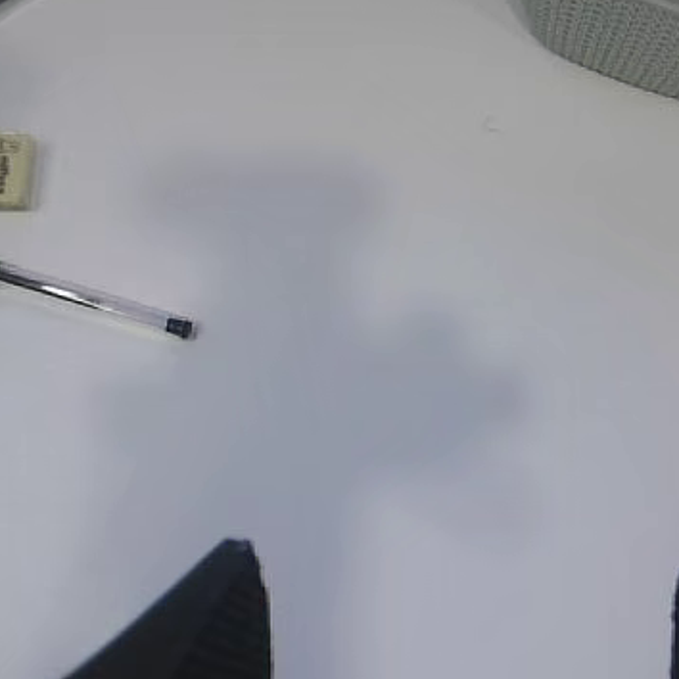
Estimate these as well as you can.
From the camera's view, which side of the gripper, left or right, is the same side the eraser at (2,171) is on? Left
Swiping the eraser away from the gripper: left or right, from the camera's view? Left
